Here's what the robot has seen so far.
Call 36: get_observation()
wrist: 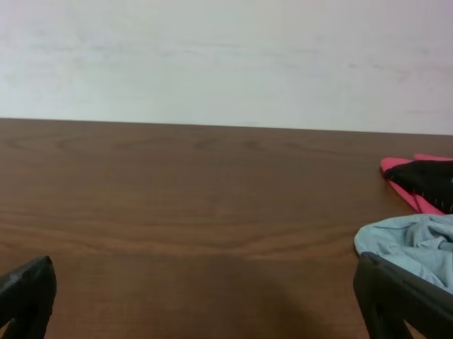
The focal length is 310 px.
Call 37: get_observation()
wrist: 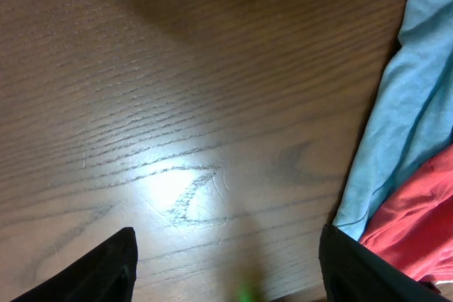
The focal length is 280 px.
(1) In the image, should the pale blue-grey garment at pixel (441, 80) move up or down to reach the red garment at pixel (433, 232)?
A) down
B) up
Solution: A
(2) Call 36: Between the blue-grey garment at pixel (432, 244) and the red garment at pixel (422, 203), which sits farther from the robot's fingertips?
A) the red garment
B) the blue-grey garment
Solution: A
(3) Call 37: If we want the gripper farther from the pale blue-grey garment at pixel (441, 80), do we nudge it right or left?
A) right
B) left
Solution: B
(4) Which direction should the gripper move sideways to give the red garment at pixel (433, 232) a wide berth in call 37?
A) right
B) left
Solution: B
